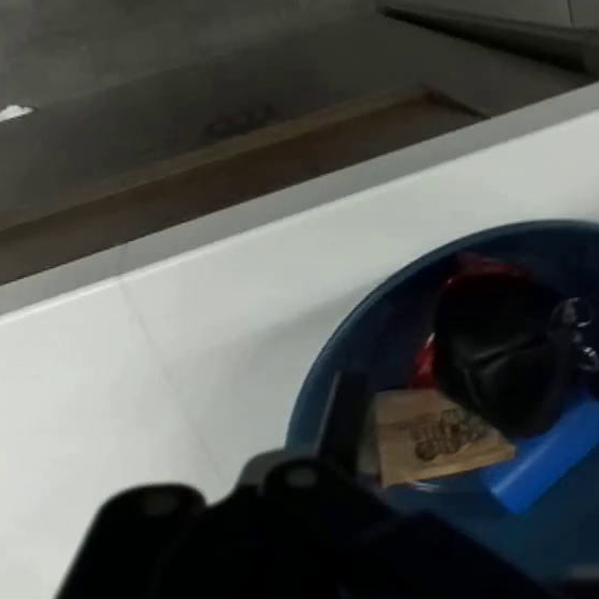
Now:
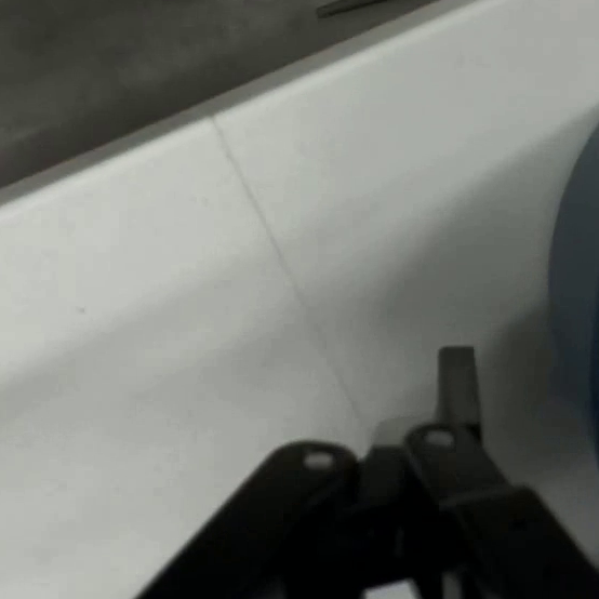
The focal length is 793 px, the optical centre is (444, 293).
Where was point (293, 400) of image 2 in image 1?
[160, 435]
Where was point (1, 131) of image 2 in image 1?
[93, 74]
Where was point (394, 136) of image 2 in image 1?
[233, 292]
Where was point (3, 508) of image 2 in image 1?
out of view
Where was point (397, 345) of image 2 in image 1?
[230, 410]
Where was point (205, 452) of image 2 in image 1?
[103, 457]
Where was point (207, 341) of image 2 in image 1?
[107, 397]
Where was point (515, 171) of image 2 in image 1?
[317, 315]
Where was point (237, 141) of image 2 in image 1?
[132, 291]
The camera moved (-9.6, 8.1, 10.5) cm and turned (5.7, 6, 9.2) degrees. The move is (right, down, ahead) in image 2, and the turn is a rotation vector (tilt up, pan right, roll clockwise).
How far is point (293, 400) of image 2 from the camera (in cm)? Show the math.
In image 1: (160, 435)
Lens distortion: small
Without the rotation = (160, 435) rotated by (-5.7, -6, -9.2) degrees = (89, 580)
Shift in x = 89 - 293 = -204 px
Pixels from centre = 89 - 444 = -355 px
Depth = (focal length * move right - pixels from centre * move ahead) / shift = (793 * (-9.6) - (-355) * 10.5) / (-204) = (-7612.8 - (-3727.5)) / (-204) = -3885.3 / (-204) = 19.0 cm
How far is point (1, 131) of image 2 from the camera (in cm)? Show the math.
In image 1: (93, 74)
Lens distortion: small
Without the rotation = (93, 74) rotated by (-5.7, -6, -9.2) degrees = (-29, 214)
Shift in y = 214 - 131 = 83 px
Pixels from centre = 214 - 293 = -79 px
Depth = (focal length * move down - pixels from centre * move ahead) / shift = (793 * 8.1 - (-79) * 10.5) / 83 = (6423.3 - (-829.5)) / 83 = 7252.8 / 83 = 87.4 cm
